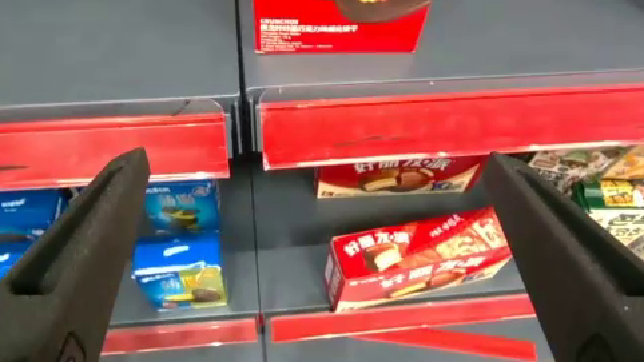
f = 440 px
[INFO] depth at the surface at x=130, y=55 (cm): 18.2
[INFO] sensor-to-surface at x=132, y=119 distance (cm): 16.9
[INFO] depth at the surface at x=194, y=103 (cm): 17.3
[INFO] depth of the surface at x=604, y=305 (cm): 8.0
[INFO] 3D distance between the surface at x=349, y=78 and the surface at x=130, y=55 (cm): 9.5
[INFO] distance between the surface at x=194, y=103 and the surface at x=104, y=116 (cm): 3.7
[INFO] distance camera to the surface at x=356, y=103 (cm): 18.2
[INFO] the surface at x=104, y=116 depth value (cm): 17.0
